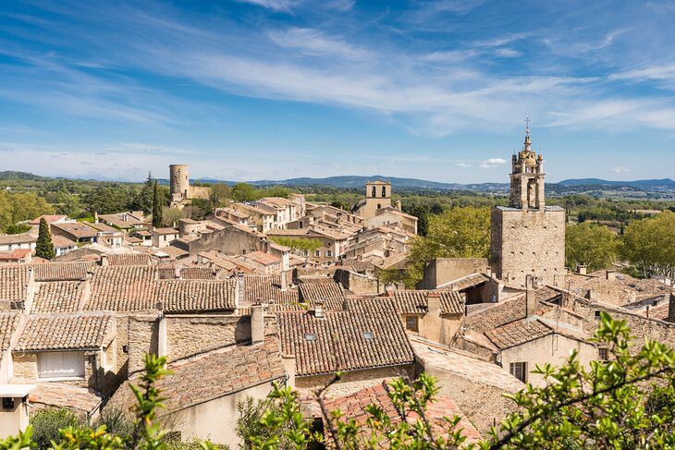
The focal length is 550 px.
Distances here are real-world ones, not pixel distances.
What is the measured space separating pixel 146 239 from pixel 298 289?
54.1 m

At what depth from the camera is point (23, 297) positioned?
16922 mm

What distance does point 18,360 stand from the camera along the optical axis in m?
13.4

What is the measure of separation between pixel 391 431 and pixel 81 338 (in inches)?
411

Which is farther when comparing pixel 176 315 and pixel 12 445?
pixel 176 315

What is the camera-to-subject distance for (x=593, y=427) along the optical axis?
5793 mm

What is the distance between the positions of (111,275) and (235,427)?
35.1ft

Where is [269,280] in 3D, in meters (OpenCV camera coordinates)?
(-4.15, 3.39, 33.38)

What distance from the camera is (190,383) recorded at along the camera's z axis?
481 inches

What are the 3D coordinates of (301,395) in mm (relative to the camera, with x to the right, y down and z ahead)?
(-795, 3798, 12195)

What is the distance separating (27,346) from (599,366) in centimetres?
1311

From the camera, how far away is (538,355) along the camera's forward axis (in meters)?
15.2

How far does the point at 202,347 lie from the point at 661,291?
2883 centimetres

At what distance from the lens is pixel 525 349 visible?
49.9 ft

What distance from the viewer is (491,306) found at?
20.9 m

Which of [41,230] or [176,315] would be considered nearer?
[176,315]

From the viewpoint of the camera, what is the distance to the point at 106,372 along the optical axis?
14.2m

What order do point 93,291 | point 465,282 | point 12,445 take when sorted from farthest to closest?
point 465,282 > point 93,291 > point 12,445

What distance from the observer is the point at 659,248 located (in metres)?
63.5

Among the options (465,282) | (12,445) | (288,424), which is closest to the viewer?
(12,445)

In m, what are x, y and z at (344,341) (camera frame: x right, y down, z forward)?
(0.19, 3.20, 15.02)

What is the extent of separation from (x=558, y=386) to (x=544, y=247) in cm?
2771

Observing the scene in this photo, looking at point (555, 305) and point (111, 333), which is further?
point (555, 305)
